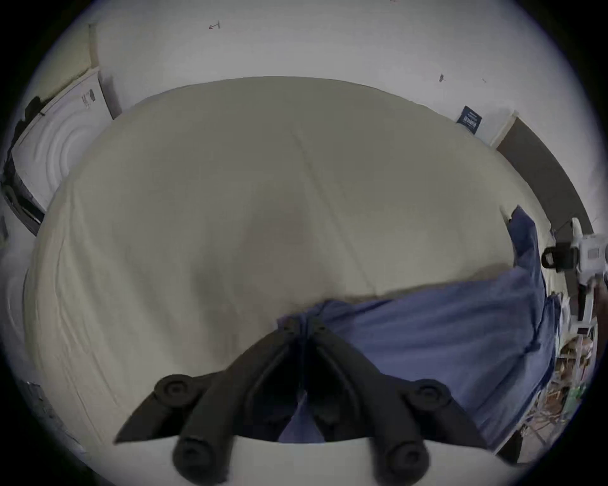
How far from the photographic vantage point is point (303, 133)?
224mm

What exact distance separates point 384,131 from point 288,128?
0.573ft

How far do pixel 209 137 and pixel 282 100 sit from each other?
184mm

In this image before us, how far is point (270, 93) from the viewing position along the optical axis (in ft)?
1.01

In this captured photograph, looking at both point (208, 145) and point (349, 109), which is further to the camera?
point (349, 109)

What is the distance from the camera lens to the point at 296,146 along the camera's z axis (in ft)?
0.68

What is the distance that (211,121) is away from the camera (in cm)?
23.5

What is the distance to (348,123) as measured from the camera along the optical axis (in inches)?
10.10

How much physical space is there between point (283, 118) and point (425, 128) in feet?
1.16

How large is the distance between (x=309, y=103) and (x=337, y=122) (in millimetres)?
93

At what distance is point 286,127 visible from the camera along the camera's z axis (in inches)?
9.05

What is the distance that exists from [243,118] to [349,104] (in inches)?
9.06

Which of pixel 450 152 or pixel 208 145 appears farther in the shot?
pixel 450 152

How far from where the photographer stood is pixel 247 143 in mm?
203

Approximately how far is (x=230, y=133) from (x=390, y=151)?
239mm

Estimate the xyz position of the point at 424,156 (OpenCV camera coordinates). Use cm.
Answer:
(20.7, -15.1, 24.2)

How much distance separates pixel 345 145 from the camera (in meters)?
0.22

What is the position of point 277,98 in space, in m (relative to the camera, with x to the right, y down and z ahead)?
(-0.055, -0.301, 0.292)

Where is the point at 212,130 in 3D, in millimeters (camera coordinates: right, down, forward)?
(-143, -176, 219)

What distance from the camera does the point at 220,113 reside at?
9.89 inches
